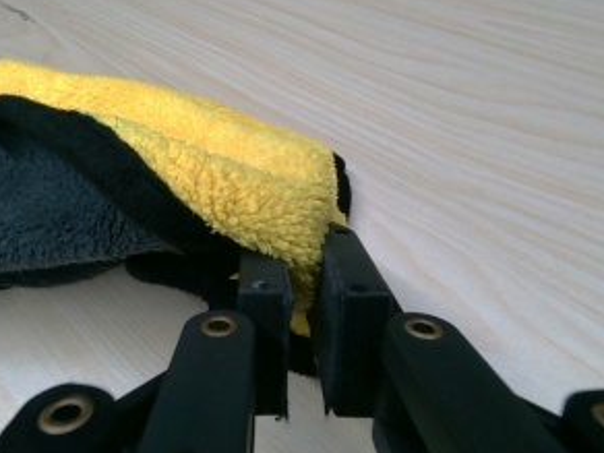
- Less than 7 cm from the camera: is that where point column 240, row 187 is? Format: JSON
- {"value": false}
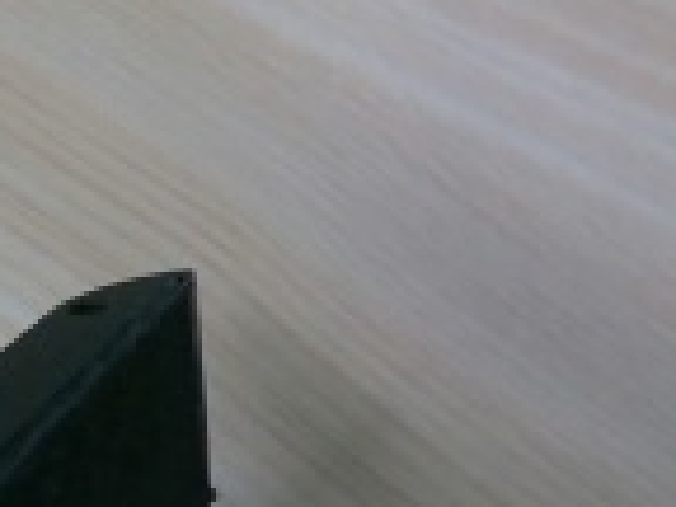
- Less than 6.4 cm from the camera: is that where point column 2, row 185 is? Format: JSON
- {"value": false}
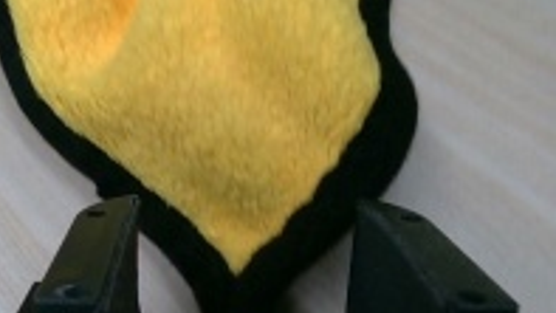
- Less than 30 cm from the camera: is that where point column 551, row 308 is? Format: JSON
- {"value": true}
